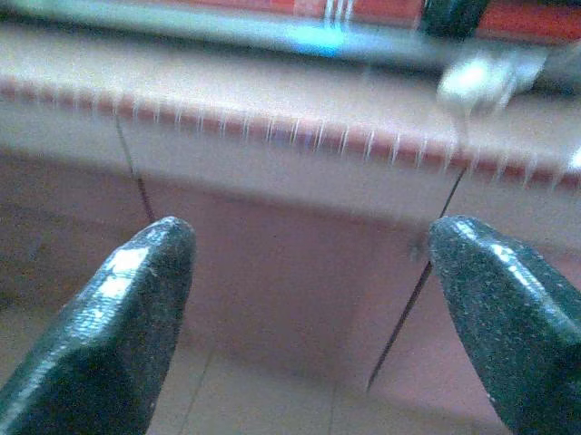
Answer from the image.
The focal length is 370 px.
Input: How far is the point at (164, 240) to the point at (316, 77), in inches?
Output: 12.8 inches.
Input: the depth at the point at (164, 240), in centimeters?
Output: 8.1 centimeters.
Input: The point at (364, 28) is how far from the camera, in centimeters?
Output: 33.8 centimeters.
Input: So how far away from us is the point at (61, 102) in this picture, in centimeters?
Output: 32.9 centimeters.
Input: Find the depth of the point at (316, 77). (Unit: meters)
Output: 0.370 meters.
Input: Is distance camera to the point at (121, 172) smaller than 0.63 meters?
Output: Yes.
